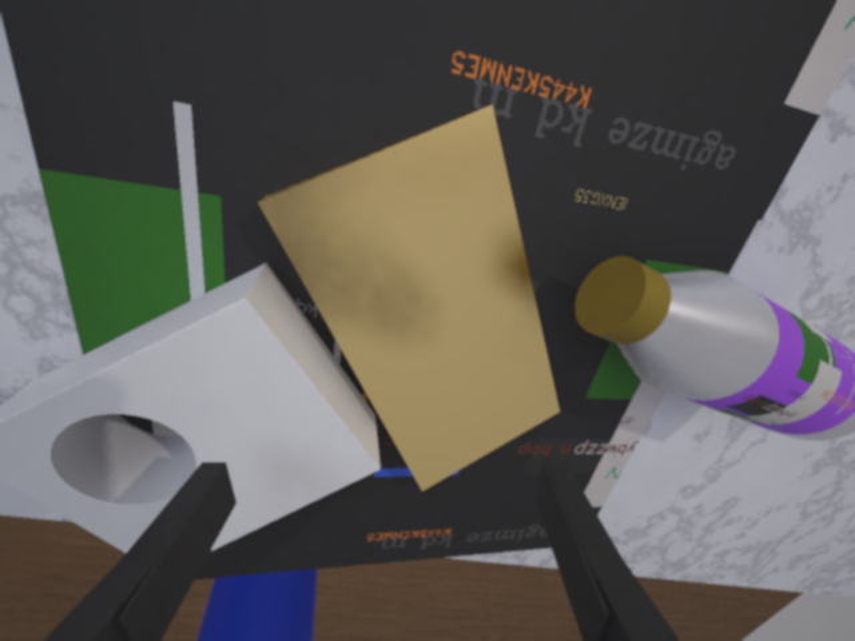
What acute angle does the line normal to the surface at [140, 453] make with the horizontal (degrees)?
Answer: 0
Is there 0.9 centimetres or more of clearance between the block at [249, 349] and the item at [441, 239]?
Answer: No.
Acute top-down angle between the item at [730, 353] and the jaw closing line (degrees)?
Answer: 25
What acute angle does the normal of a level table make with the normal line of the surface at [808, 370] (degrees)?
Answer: 19
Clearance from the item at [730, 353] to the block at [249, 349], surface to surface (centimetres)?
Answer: 9.4
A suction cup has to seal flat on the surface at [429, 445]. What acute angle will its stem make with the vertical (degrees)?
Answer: 9
